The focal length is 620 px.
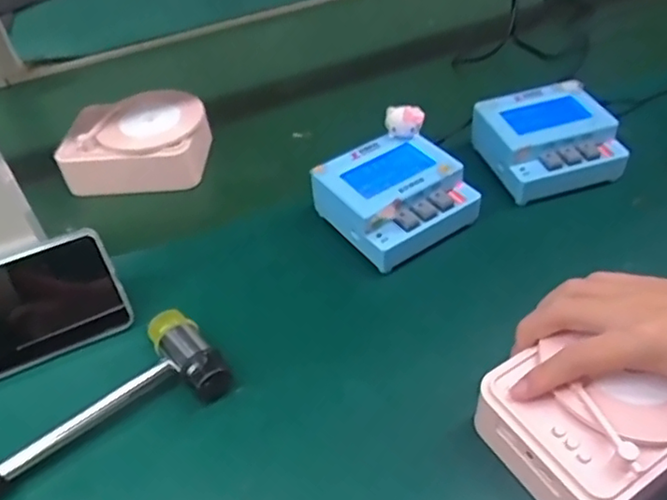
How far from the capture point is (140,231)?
64.1cm

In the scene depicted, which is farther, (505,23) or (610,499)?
(505,23)

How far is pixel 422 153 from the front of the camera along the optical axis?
1.690 ft

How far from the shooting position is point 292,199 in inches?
20.64

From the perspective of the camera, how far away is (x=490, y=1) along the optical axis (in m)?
0.72

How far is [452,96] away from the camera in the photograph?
0.75 m

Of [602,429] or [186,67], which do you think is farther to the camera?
[186,67]

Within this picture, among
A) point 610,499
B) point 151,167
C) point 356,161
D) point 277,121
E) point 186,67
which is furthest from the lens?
point 186,67

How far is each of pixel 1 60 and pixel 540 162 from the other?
2.129 ft

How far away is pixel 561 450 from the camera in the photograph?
1.065ft

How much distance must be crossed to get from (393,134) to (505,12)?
1.011ft

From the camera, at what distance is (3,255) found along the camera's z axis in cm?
42.8

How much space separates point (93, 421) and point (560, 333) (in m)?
0.30

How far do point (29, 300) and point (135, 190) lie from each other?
0.17 meters

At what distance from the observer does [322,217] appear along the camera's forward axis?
526 mm

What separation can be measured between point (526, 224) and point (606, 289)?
17.1 cm

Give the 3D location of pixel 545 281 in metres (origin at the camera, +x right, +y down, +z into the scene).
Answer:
(0.187, 0.028, 0.543)

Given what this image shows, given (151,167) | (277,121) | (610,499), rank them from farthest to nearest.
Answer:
1. (277,121)
2. (151,167)
3. (610,499)

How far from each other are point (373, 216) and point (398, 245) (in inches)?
1.15

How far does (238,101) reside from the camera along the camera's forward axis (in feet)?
2.65

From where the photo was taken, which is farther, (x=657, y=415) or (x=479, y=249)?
(x=479, y=249)

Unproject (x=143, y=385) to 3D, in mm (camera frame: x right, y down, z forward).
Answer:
(-124, 89, 413)

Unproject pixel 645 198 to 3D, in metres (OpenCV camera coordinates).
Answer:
(0.264, -0.044, 0.518)
